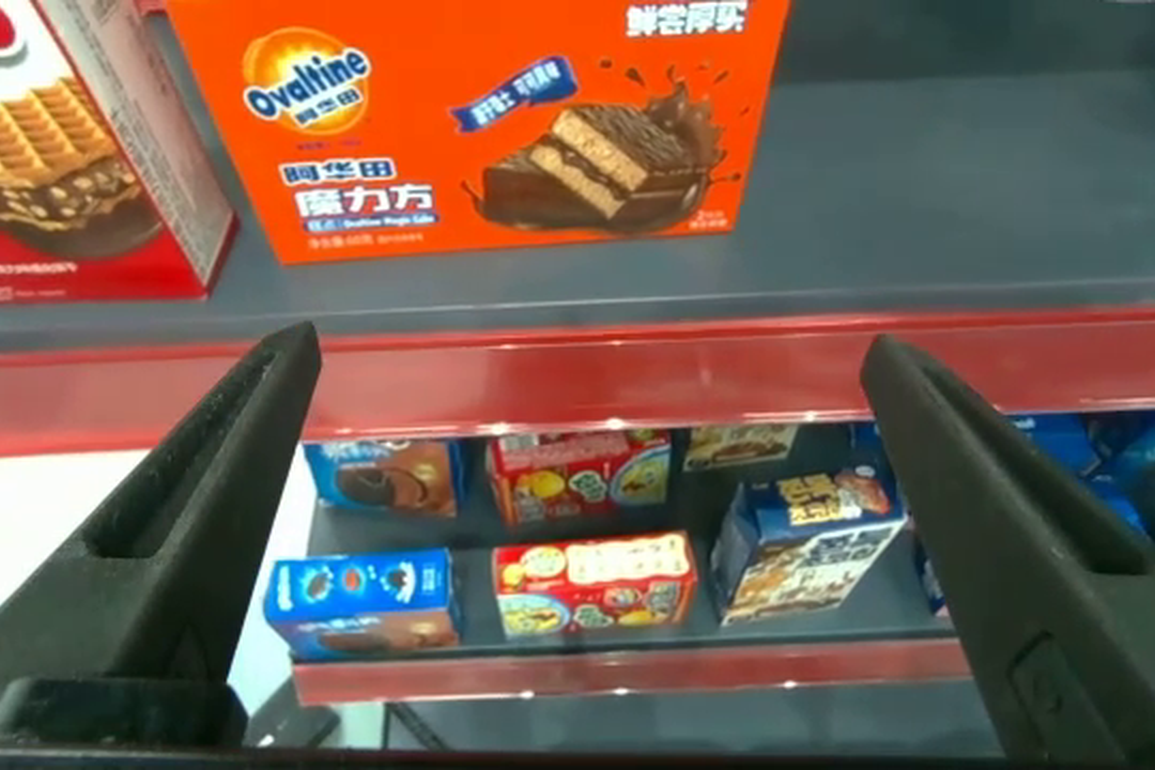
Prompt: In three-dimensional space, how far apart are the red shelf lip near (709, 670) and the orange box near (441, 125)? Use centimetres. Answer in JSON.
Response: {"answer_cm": 49.3}

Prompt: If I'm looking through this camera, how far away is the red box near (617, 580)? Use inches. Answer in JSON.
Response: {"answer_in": 20.1}

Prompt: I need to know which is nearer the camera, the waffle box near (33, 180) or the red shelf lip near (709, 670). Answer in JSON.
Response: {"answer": "waffle box"}

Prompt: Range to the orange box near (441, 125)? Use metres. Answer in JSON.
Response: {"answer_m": 0.222}

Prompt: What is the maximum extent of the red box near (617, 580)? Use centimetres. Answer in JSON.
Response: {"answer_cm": 14.7}

